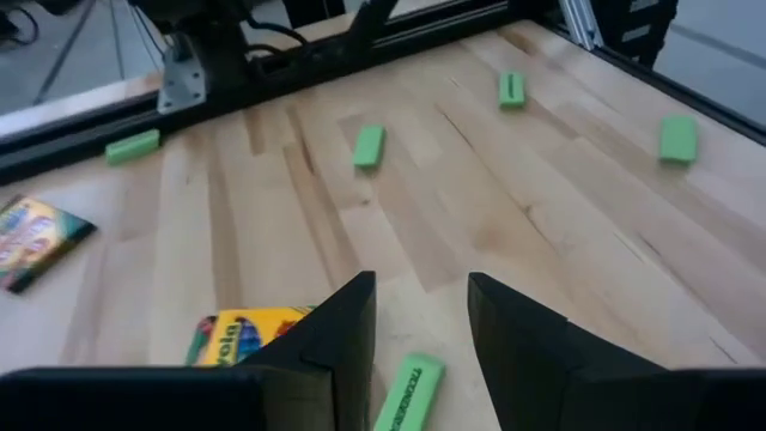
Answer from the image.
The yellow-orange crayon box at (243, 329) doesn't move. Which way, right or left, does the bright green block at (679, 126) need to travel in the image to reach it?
left
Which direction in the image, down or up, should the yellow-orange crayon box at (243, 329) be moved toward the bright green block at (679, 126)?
up
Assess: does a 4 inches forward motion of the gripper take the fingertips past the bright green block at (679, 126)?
no
